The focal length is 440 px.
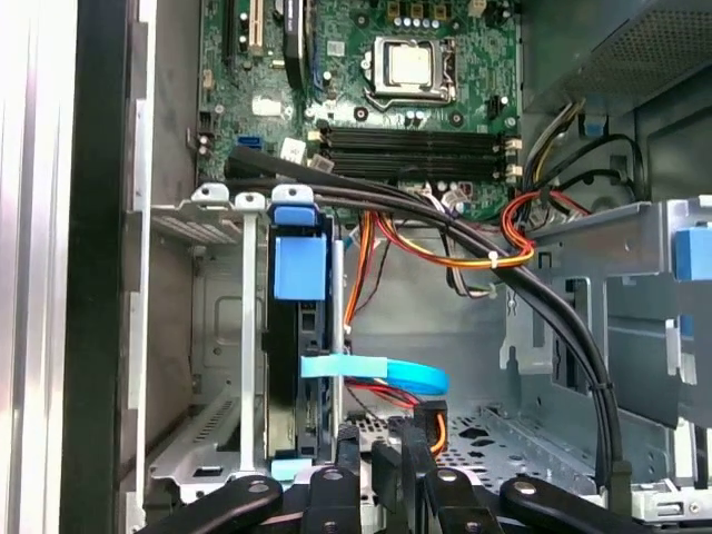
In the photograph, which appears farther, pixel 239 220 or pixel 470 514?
pixel 239 220

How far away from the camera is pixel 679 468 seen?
194 mm

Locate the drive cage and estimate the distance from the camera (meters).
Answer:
[213,335], 0.327 meters

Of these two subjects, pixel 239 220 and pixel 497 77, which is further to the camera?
pixel 497 77

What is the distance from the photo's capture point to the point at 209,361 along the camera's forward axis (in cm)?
32.6

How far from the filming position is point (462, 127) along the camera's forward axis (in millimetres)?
340

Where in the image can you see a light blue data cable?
(378, 373)

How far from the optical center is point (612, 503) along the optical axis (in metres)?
0.182

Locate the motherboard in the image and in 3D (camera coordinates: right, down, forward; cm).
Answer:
(367, 67), at (0.8, -15.6, 33.2)

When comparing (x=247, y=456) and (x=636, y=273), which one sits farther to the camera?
(x=636, y=273)

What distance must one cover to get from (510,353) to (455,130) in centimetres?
17.2

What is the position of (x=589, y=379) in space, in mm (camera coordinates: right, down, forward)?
(117, 54, 220)

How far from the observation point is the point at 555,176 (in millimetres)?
331

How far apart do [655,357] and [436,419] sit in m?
0.107

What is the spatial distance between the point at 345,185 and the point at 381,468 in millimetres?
159

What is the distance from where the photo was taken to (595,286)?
24.7 cm

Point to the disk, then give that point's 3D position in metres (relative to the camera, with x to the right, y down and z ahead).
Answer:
(298, 335), at (-0.025, 0.027, 0.187)

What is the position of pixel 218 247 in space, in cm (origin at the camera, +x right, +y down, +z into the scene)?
(-10.4, -1.9, 33.1)

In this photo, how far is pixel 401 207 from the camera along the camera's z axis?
0.268m

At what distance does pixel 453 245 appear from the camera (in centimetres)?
28.3

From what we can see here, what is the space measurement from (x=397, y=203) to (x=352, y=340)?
113 millimetres
